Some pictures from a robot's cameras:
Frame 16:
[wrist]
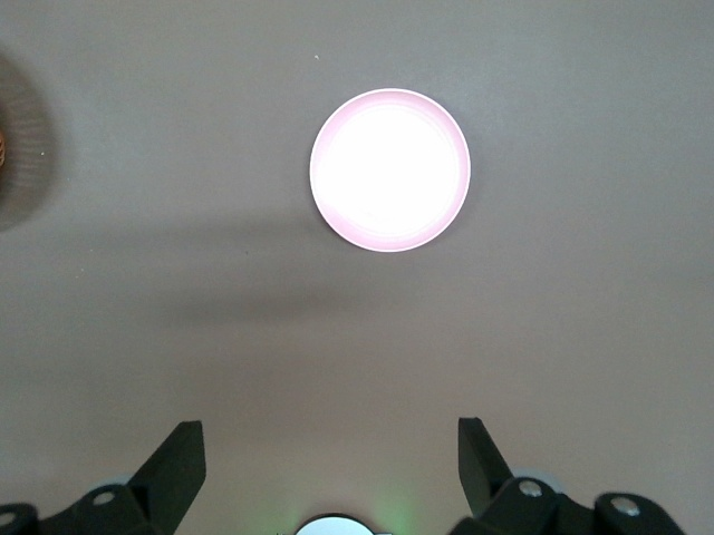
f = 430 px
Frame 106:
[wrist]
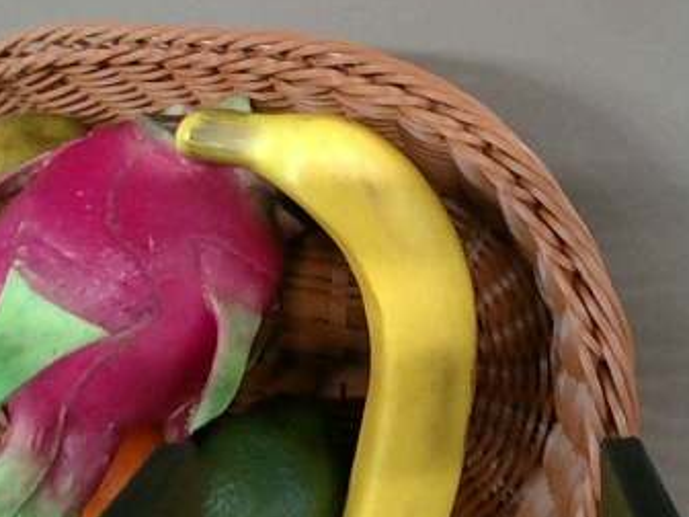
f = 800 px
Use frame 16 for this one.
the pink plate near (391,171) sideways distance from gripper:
right 5.4 centimeters
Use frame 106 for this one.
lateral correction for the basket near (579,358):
right
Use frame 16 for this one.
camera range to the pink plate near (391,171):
54.1 centimeters
